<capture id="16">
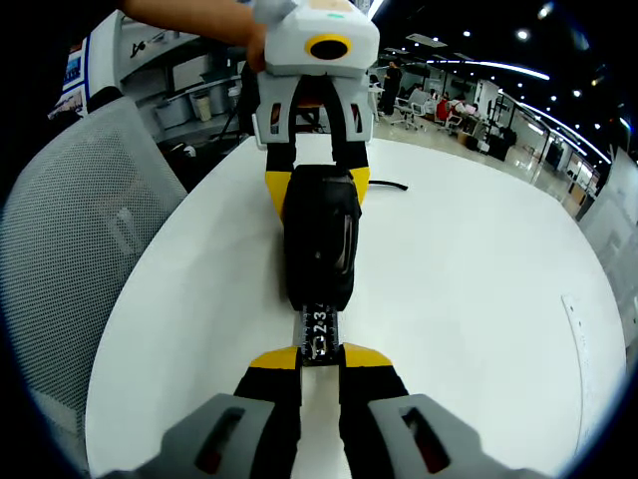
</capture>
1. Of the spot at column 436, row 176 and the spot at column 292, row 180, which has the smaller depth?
the spot at column 292, row 180
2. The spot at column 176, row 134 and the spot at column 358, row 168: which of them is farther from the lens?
the spot at column 176, row 134
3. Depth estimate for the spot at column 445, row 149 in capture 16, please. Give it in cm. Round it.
291 centimeters
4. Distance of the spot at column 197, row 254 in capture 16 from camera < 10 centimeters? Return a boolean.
false
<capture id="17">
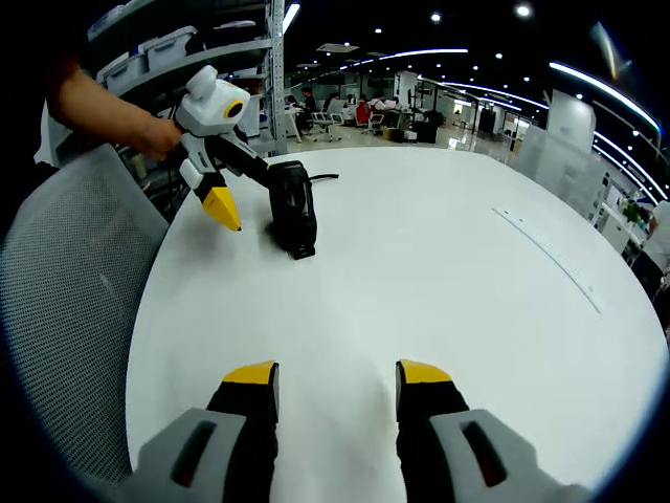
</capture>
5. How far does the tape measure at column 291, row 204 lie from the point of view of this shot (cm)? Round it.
22 centimeters
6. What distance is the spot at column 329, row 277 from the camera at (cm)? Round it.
22 centimeters
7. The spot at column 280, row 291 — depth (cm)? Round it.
20 centimeters
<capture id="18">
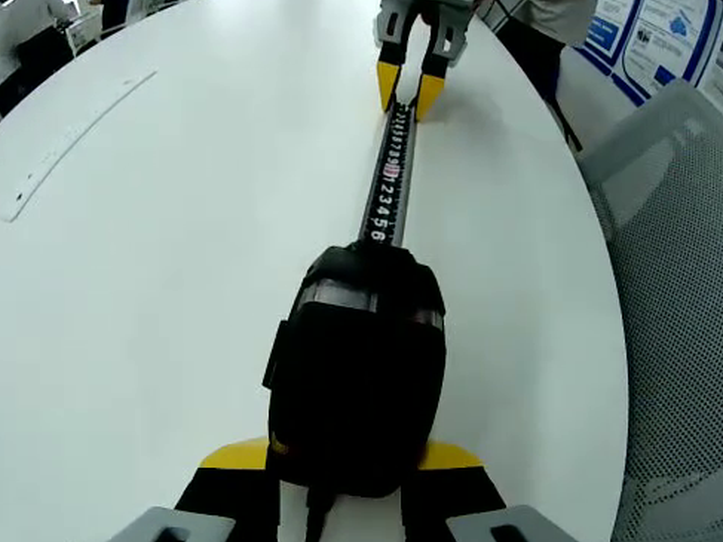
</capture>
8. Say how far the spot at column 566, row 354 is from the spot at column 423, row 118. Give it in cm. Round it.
25 centimeters
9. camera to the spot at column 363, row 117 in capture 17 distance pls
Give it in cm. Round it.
451 centimeters
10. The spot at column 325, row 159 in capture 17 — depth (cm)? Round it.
52 centimeters
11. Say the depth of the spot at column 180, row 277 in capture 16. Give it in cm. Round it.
17 centimeters
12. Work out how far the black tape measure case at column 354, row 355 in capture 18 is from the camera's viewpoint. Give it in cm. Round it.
8 centimeters
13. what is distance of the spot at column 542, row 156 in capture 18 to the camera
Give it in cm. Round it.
28 centimeters
